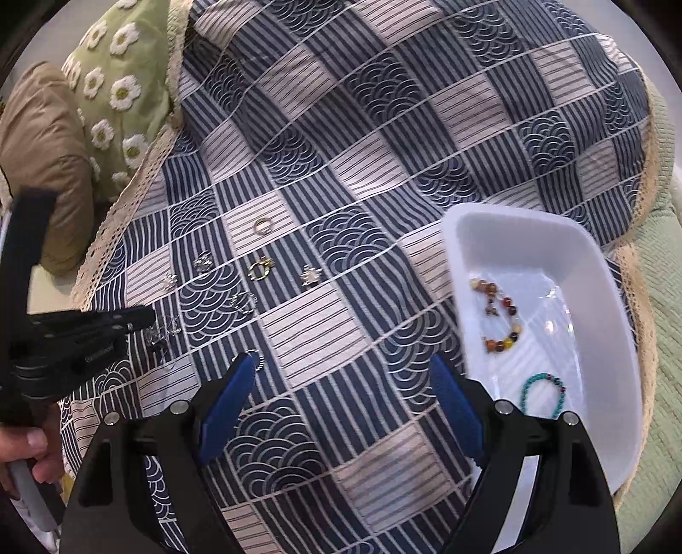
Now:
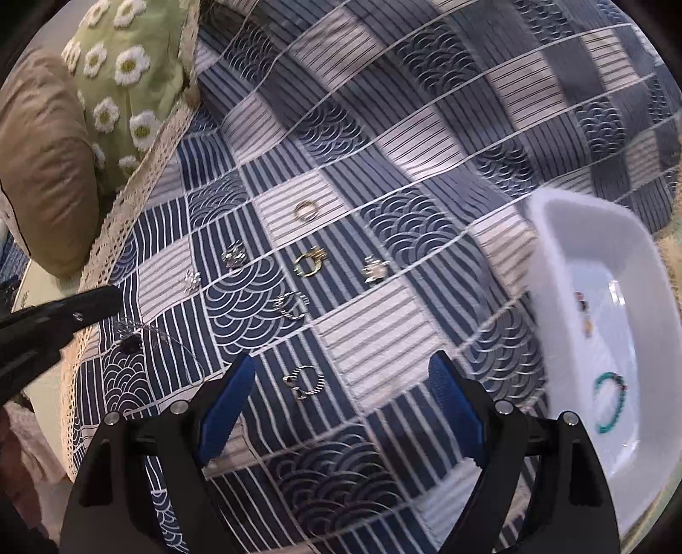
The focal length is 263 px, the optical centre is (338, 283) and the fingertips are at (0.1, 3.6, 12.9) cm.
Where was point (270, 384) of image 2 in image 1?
[223, 363]
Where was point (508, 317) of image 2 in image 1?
[429, 318]
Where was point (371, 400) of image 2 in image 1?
[299, 379]
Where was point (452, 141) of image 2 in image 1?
[397, 162]
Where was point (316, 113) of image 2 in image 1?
[279, 139]
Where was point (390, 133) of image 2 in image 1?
[341, 157]
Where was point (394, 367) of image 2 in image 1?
[320, 354]
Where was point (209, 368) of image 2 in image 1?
[179, 351]
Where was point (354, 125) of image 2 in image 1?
[311, 150]
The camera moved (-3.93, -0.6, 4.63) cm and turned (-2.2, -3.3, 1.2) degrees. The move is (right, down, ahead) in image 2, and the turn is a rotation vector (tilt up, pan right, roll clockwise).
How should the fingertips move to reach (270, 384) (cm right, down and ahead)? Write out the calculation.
In image 1: (223, 363)
Lens distortion: too large to triangulate
Depth ≈ 17.0 cm
Right of the camera ≈ -4.8 cm
Down from the camera ≈ 7.0 cm
Offset = (right, down, depth) − fingertips = (-4.8, 7.0, 17.0) − (0.1, 3.6, 12.9) = (-4.9, 3.4, 4.1) cm
Between the fingers? no
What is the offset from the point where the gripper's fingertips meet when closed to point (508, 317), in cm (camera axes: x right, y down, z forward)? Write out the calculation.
In image 1: (429, 318)
Lens distortion: too large to triangulate
Depth ≈ 17.4 cm
Right of the camera ≈ 13.3 cm
Down from the camera ≈ 2.7 cm
Offset = (right, down, depth) − fingertips = (13.3, 2.7, 17.4) − (0.1, 3.6, 12.9) = (13.2, -0.9, 4.5) cm
Between the fingers? no
